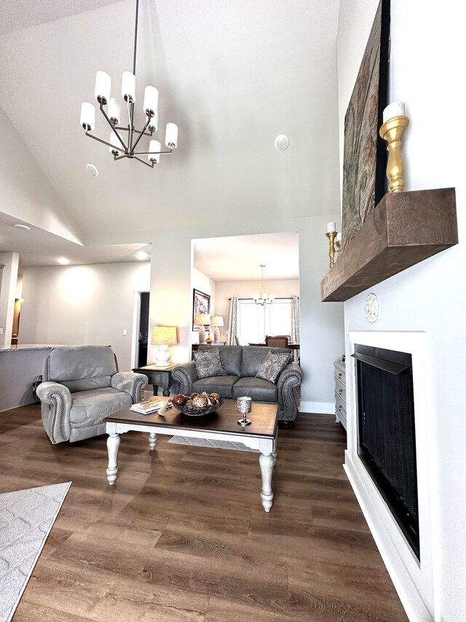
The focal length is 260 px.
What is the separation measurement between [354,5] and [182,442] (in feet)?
13.0

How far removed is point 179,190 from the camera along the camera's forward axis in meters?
4.04

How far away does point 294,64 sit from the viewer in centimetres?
273

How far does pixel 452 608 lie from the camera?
86 cm

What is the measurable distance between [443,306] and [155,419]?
1941 millimetres

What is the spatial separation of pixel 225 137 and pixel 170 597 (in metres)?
4.12

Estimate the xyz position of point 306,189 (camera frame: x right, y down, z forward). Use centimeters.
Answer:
(106, -174, 380)

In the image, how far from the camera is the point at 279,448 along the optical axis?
2.71m

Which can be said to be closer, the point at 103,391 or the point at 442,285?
the point at 442,285

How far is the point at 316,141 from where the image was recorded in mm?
3307

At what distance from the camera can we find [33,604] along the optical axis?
113 centimetres

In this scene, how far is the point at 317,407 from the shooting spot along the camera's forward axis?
3945 mm

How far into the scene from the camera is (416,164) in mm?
1060

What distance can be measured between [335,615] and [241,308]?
7.59 m

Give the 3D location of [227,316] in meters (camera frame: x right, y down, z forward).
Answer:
(-0.18, 0.17, 8.57)

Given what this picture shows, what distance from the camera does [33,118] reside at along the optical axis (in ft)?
11.3

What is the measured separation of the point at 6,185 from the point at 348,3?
14.1 feet

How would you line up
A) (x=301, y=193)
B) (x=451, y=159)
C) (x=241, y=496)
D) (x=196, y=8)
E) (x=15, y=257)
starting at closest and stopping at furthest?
1. (x=451, y=159)
2. (x=241, y=496)
3. (x=196, y=8)
4. (x=301, y=193)
5. (x=15, y=257)

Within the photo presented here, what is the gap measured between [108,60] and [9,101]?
156cm

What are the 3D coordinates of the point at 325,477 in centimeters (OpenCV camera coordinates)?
(74, 135, 213)

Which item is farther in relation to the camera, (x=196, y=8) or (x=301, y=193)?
(x=301, y=193)

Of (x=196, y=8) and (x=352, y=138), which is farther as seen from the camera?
(x=196, y=8)

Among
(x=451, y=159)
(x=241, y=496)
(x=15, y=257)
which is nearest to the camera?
(x=451, y=159)
